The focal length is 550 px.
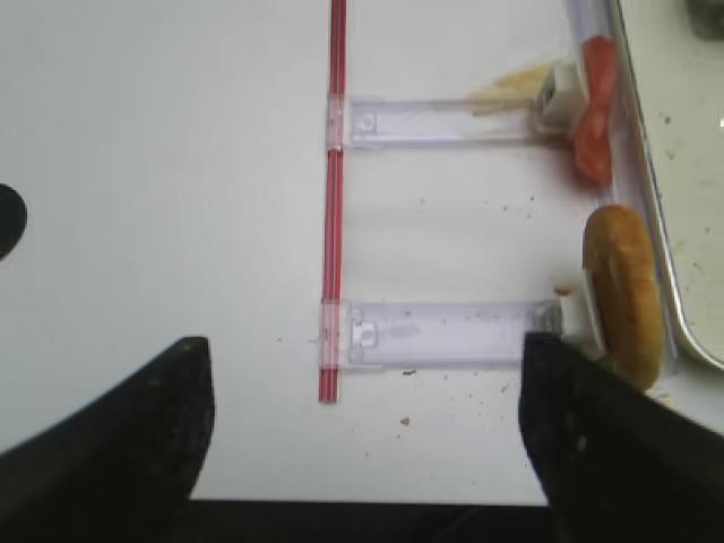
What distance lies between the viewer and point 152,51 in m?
0.390

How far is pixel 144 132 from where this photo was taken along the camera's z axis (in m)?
0.367

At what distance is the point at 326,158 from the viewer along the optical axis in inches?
14.03

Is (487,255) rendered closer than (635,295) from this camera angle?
No

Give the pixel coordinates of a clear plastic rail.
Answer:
(440, 337)

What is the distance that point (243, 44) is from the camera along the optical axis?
0.390 meters

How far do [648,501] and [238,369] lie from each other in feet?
0.869

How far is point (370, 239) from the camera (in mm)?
336

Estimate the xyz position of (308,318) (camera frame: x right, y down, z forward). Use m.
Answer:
(-0.032, 0.042, 0.320)

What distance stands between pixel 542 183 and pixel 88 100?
0.304 m

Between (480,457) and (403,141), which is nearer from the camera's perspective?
(480,457)

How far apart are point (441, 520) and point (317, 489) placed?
0.065 meters

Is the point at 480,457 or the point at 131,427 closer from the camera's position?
the point at 131,427

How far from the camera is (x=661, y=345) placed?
22.9cm

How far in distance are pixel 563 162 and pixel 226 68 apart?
233 mm

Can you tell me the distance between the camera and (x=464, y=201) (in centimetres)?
34.3

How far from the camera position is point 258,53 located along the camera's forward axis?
1.270 feet

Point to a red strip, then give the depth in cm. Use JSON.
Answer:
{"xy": [333, 226], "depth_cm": 33.9}

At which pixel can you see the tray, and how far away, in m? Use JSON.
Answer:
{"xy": [669, 283], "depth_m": 0.313}

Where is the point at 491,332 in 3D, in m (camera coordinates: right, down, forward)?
(0.072, 0.049, 0.313)
